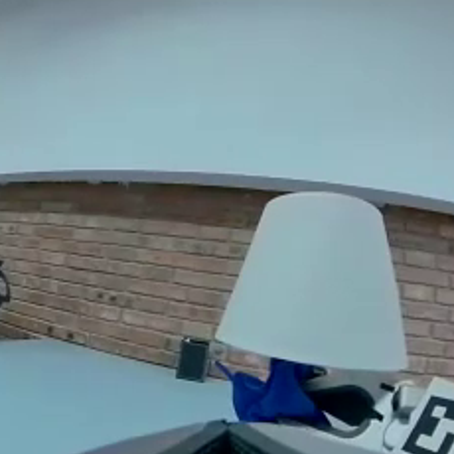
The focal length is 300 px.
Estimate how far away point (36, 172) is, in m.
1.139
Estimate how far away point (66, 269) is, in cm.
118.0
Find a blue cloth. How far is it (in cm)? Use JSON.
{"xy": [273, 397], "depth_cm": 27.0}
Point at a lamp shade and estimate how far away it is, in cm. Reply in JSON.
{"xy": [316, 289], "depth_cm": 26.8}
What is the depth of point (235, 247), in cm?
105.9
